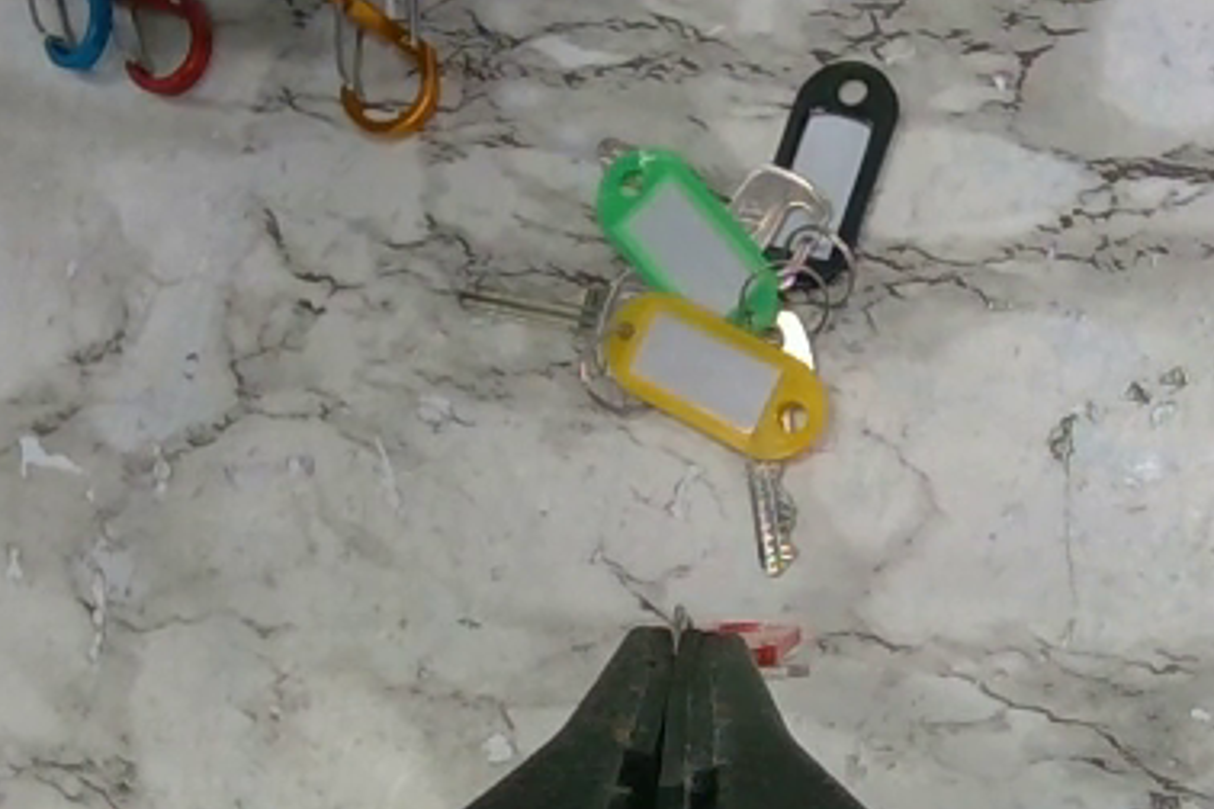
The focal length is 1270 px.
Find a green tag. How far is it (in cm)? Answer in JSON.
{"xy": [679, 235], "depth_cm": 26.1}
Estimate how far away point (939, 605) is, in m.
0.250
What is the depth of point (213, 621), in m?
0.280
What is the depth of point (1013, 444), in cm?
24.9
